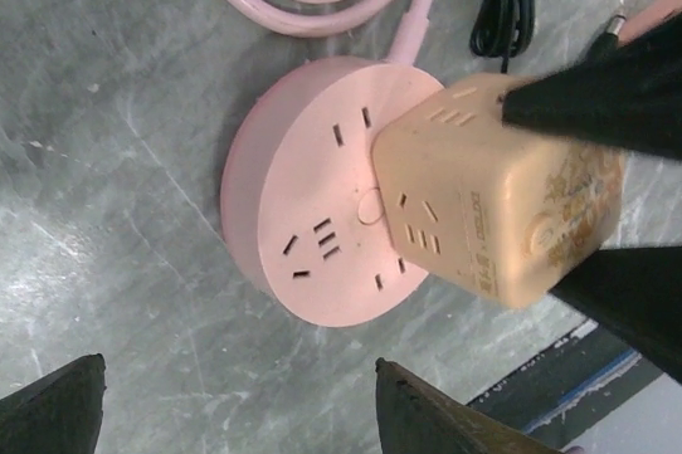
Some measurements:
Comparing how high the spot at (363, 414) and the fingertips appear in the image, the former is lower.
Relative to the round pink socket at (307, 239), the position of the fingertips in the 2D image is lower.
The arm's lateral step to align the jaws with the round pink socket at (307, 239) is 2 centimeters to the right.
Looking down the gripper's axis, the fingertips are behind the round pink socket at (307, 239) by 6 centimeters.
